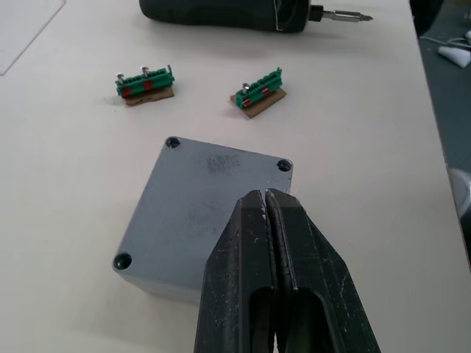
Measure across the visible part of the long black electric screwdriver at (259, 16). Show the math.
Physical size ~ 22.3 cm
Opposite edges: (147, 16), (370, 16)
Apparent size = 370 - 147 = 223 px
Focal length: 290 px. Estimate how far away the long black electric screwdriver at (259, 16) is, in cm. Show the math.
Depth = focal length * physical size / apparent size = 290 * 22.3 / 223 = 29.0 cm
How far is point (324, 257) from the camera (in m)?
0.07
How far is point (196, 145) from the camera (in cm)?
14.9
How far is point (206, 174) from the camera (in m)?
0.14
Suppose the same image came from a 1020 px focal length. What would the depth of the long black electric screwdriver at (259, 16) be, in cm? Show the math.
Depth = focal length * physical size / apparent size = 1020 * 22.3 / 223 = 102.0 cm
